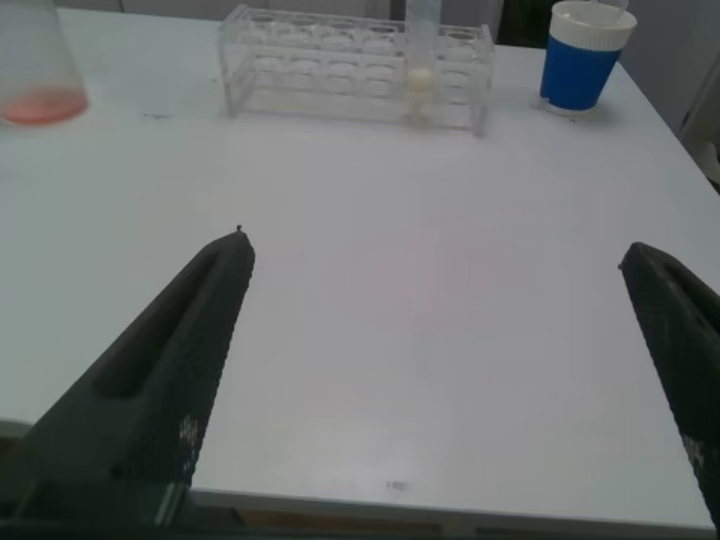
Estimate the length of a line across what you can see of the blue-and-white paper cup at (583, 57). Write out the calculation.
Real size ≈ 6.3 cm
Endpoints: (546, 52), (614, 62)
Size in the image = √((614 − 546)² + (62 − 52)²) = 69 px
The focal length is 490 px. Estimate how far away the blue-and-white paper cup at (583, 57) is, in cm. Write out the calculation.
Depth = focal length × real size / size in the image = 490 × 6.3 / 69 = 44.7 cm
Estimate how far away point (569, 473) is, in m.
0.228
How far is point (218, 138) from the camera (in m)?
0.419
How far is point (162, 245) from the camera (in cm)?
32.1
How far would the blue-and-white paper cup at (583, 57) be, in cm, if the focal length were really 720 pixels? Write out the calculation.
Depth = focal length × real size / size in the image = 720 × 6.3 / 69 = 65.7 cm
